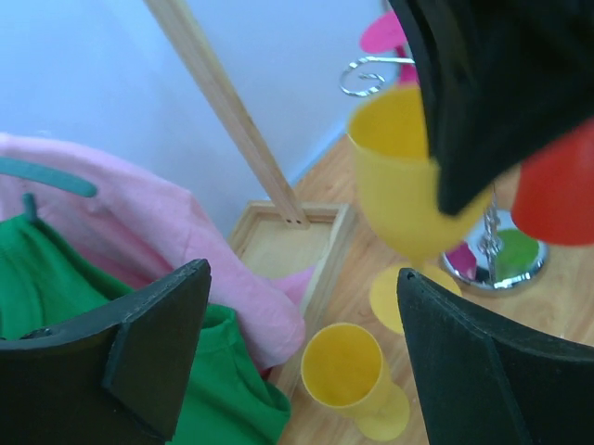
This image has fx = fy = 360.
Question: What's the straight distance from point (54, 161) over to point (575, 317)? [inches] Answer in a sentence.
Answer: The distance from point (54, 161) to point (575, 317) is 22.2in.

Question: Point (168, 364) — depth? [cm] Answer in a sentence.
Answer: The z-distance from the camera to point (168, 364) is 10.8cm.

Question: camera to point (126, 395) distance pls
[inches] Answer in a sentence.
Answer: The camera sees point (126, 395) at a depth of 3.3in.

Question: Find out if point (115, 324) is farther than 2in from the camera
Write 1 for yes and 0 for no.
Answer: 1

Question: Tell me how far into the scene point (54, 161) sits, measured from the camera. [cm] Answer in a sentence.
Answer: Along the camera's viewing axis, point (54, 161) is 23.3cm out.

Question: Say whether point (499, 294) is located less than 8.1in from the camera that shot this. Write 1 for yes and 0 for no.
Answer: 0

